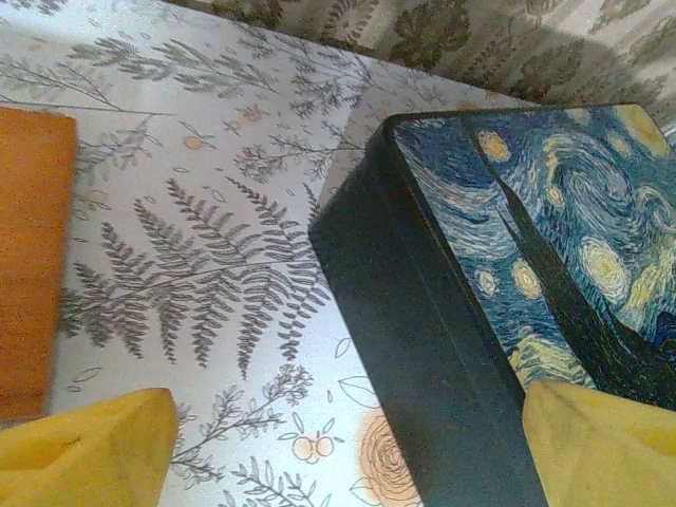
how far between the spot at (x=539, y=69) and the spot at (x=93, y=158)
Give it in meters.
It comes to 0.381 meters.

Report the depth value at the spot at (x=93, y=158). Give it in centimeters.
That's 19.0 centimeters.

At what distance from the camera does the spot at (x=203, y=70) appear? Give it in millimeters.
Approximately 238 millimeters.

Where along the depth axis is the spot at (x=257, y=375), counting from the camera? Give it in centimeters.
The camera is 18.3 centimeters from the spot at (x=257, y=375).

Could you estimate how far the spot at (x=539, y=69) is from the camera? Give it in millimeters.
Close to 384 millimeters.

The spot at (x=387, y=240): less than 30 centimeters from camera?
yes

